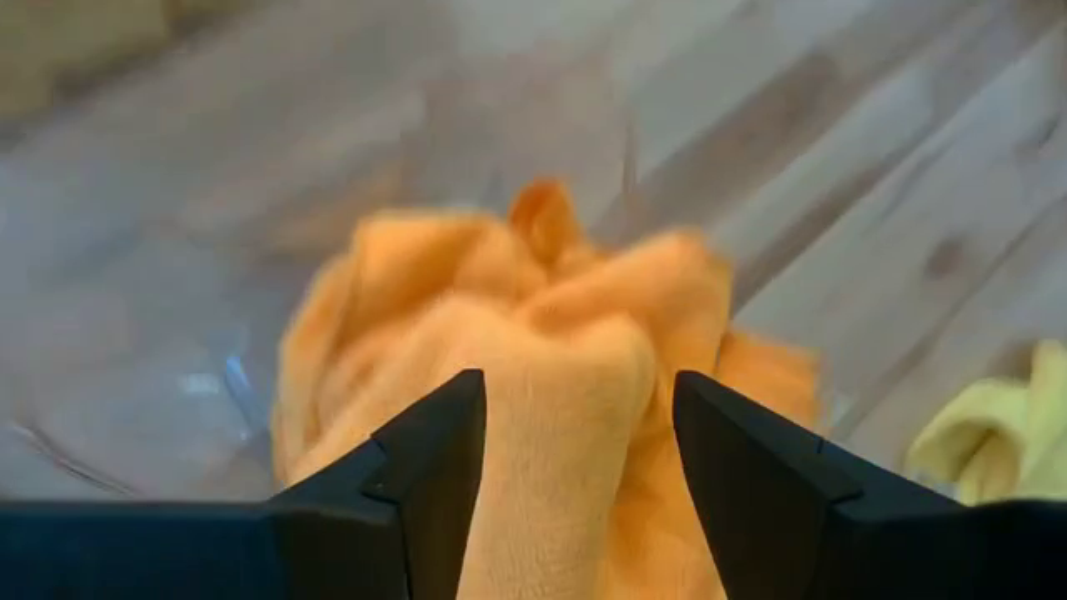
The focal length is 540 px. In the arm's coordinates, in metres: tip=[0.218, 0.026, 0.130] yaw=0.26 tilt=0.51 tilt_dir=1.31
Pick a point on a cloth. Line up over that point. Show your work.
Cloth: pixel (991, 444)
Spot straight below the gripper: (477, 374)
Offset right in the image ≈ 0.286 m
Offset up in the image ≈ -0.043 m
Image right, in the arm's axes = (cos(yaw), sin(yaw)) = (cos(0.26), sin(0.26)) = (0.966, 0.257)
Image up, in the arm's axes = (-sin(yaw), cos(yaw)) = (-0.257, 0.966)
Move = offset right × image right + offset up × image up = 0.286 × (0.966, 0.257) + (-0.043) × (-0.257, 0.966) = (0.287, 0.032) m
Target = tip + move = (0.218, 0.026) + (0.287, 0.032) = (0.505, 0.058) m
Length of the move = √(0.287² + 0.032²) = 0.289 m
Lined up before the move (within 0.02 m)? 0.289 ≥ 0.02, so no
